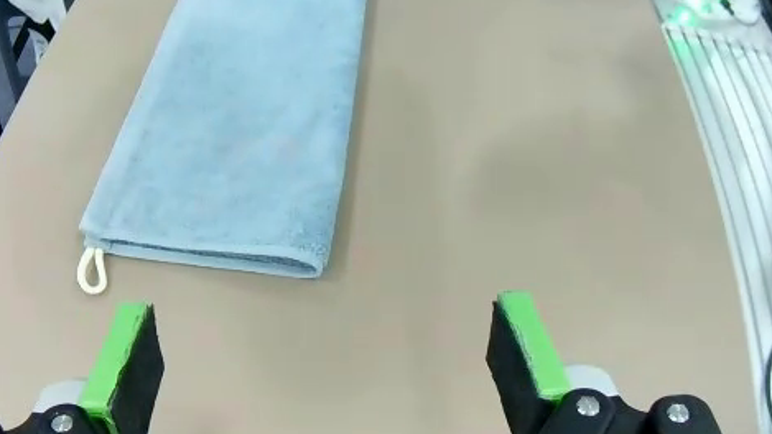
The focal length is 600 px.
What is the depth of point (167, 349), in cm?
35.1
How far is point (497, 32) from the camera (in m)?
0.535
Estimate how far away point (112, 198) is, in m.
0.414
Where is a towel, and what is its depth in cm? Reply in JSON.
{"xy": [221, 175], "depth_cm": 42.8}
